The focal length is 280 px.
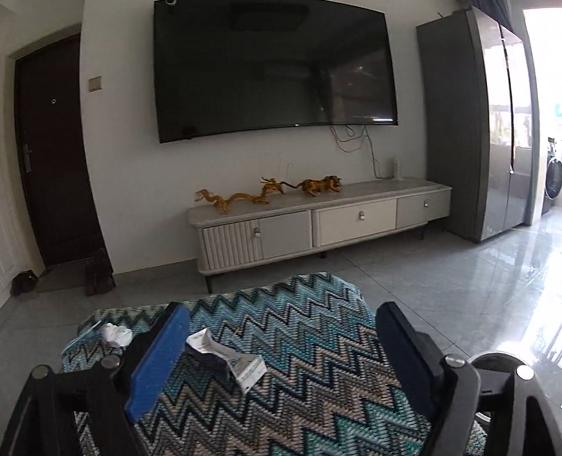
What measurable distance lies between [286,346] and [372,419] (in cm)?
19.0

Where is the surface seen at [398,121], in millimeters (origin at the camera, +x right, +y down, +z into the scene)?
(889, -804, 1836)

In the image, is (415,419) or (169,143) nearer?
(415,419)

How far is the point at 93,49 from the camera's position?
3.563ft

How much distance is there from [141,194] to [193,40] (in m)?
0.934

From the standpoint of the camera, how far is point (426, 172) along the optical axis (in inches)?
81.43

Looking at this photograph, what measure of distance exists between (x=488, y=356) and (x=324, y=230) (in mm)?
1137

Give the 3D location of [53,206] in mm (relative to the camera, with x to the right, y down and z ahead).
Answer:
(-1937, -190, 1743)

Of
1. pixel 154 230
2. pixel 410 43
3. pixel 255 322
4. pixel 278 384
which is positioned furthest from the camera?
pixel 410 43

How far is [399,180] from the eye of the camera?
1899 mm

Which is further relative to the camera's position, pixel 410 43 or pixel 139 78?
pixel 410 43

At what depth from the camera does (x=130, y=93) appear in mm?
1251

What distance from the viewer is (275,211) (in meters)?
1.422

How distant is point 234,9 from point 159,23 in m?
0.440

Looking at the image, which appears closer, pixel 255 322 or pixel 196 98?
pixel 255 322

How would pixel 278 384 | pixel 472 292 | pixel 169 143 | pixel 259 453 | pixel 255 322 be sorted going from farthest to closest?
1. pixel 169 143
2. pixel 472 292
3. pixel 255 322
4. pixel 278 384
5. pixel 259 453

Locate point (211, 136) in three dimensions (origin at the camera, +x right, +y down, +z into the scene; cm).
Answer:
(-39.1, -51.0, 144.5)

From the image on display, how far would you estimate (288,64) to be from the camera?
4.644 feet

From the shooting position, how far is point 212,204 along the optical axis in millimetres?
1551

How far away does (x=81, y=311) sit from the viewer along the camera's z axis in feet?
4.186

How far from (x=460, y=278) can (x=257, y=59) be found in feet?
5.595

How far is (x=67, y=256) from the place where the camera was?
6.208ft

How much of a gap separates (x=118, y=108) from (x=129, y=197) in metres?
0.529
